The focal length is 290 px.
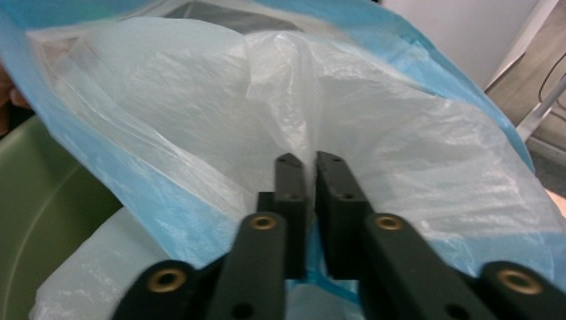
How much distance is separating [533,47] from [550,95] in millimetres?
1023

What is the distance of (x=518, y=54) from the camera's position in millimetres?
1754

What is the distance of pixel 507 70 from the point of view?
5.727 feet

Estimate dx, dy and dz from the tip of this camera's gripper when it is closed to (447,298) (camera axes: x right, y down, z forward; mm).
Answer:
(17, 15, -68)

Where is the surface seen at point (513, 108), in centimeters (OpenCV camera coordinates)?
(126.4, -27.9, 157.5)

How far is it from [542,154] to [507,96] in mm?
454

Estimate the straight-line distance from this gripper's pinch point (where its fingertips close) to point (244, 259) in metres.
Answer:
0.06

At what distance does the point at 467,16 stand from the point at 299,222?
1755mm

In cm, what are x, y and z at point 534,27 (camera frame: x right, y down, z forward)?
(138.1, -72.5, 158.1)

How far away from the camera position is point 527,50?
208.5cm

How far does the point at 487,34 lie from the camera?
1391 millimetres

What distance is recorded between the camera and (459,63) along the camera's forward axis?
153.4 centimetres

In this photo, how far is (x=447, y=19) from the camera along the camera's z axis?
146.5 cm

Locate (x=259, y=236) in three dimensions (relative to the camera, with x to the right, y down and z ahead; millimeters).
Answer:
(-5, 16, 62)

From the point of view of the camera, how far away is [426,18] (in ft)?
5.01

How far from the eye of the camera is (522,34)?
143.9 cm

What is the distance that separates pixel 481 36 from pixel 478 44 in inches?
1.54

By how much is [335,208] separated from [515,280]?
3.7 cm

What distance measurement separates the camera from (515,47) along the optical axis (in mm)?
1509
